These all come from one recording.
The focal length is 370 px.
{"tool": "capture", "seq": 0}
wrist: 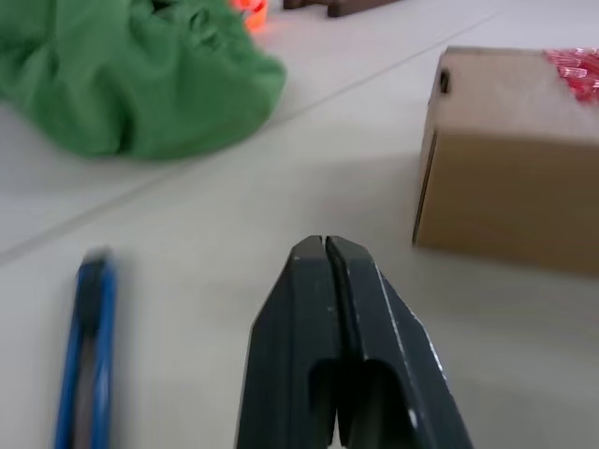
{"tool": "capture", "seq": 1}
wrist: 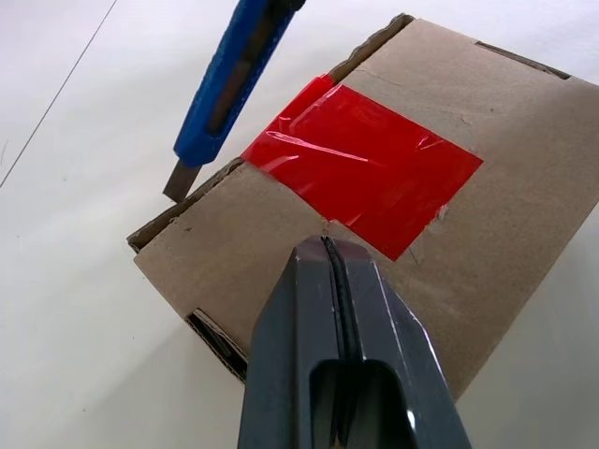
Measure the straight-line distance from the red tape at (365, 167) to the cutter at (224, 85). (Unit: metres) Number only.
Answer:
0.050
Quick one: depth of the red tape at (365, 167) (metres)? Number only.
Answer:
0.119
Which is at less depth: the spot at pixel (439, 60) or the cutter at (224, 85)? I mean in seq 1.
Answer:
cutter at (224, 85)
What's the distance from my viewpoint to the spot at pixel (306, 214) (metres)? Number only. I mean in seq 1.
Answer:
0.113
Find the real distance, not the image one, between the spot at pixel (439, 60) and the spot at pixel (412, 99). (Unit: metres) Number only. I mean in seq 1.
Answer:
0.022
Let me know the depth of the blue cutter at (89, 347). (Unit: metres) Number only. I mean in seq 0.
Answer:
0.142
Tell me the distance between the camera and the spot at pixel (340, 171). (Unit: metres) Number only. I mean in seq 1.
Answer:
0.119
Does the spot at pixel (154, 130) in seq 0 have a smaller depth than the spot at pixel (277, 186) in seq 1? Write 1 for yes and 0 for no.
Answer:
0
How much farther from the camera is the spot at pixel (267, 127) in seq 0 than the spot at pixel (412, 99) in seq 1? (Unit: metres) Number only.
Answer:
0.153
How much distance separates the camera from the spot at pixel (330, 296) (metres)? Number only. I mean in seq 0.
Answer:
0.065
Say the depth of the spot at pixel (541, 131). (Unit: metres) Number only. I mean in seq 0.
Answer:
0.129
